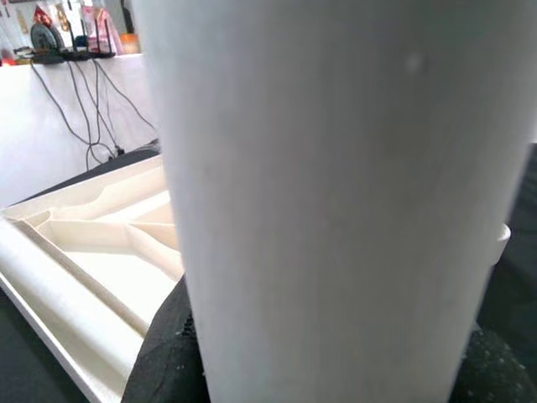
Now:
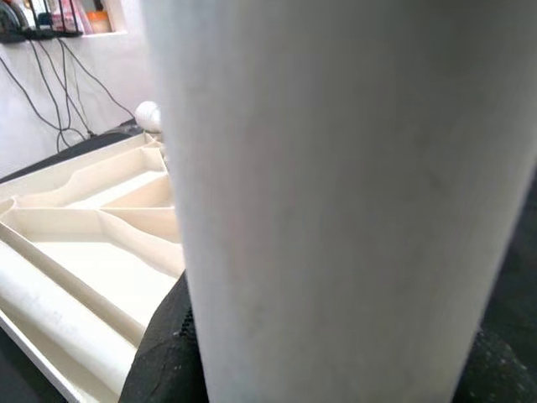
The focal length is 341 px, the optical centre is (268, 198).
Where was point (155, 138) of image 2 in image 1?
hidden
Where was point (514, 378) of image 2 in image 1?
on the gripper
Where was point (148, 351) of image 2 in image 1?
on the gripper
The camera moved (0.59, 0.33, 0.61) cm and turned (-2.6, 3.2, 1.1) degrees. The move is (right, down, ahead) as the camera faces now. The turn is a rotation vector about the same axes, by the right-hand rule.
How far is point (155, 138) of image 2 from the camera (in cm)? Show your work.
Match in image 1: hidden, so can't triangulate
Depth by eye: about 49.4 cm
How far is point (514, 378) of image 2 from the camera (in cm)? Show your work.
Match in image 1: it moves with the camera, so can't triangulate
Depth by eye: about 6.2 cm
